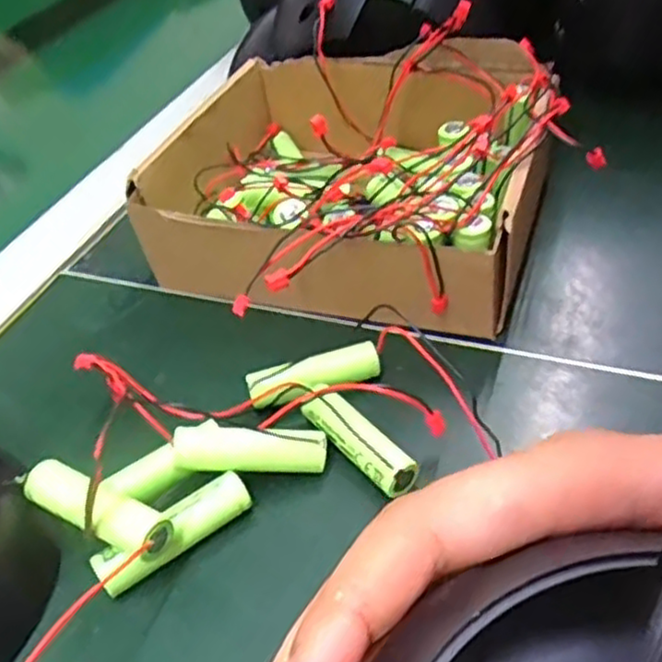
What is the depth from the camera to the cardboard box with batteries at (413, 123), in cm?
33.4
